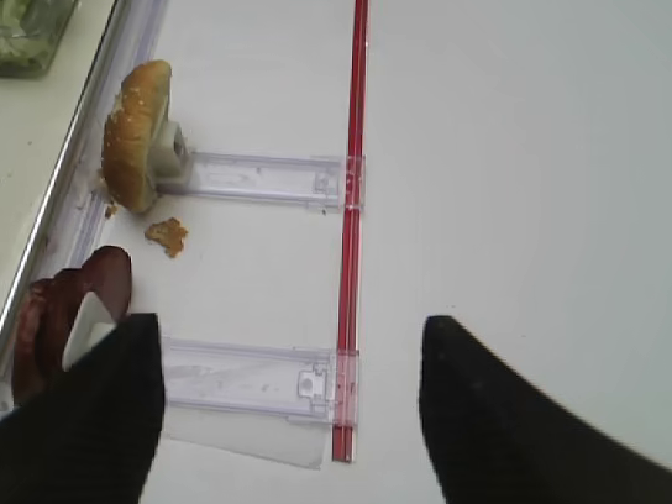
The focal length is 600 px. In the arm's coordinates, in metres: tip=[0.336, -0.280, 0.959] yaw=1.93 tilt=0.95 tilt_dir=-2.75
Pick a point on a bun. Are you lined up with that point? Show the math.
Bun: at (136, 117)
Going straight down, the gripper lands at: (306, 495)
Error right in the image ≈ -0.089 m
Error up in the image ≈ 0.175 m
Image right, in the arm's axes = (cos(yaw), sin(yaw)) = (cos(1.93), sin(1.93)) = (-0.352, 0.936)
Image up, in the arm's axes = (-sin(yaw), cos(yaw)) = (-0.936, -0.352)
Move = error right × image right + error up × image up = -0.089 × (-0.352, 0.936) + 0.175 × (-0.936, -0.352) = (-0.132, -0.145) m
Goal = tip + move = (0.336, -0.280) + (-0.132, -0.145) = (0.204, -0.425) m
Length of the move = √((-0.132)² + (-0.145)²) = 0.196 m
Lined up (within 0.02 m)? 0.196 ≥ 0.02, so no
